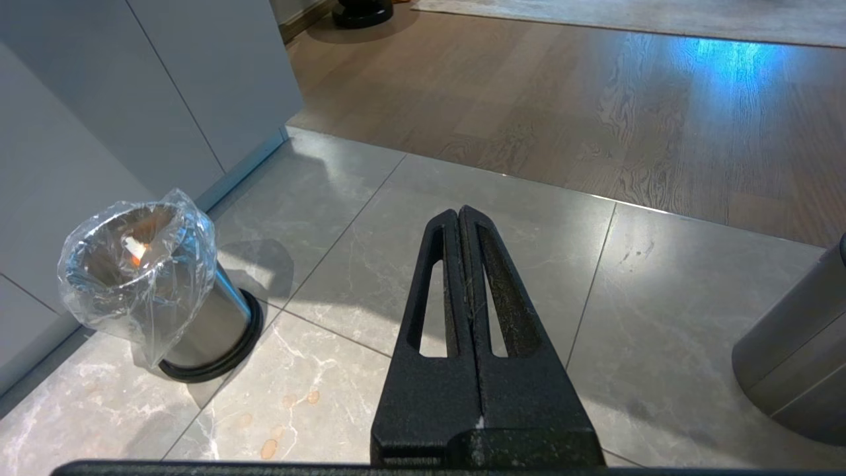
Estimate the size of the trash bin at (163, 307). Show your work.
True size ≈ 36.8 cm
Opposite edges: (107, 209), (205, 379)
Size in the image = √((205 - 107)² + (379 - 209)²) = 196 px
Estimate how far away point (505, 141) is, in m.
1.254
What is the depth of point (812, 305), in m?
0.592
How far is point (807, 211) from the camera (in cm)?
97.8
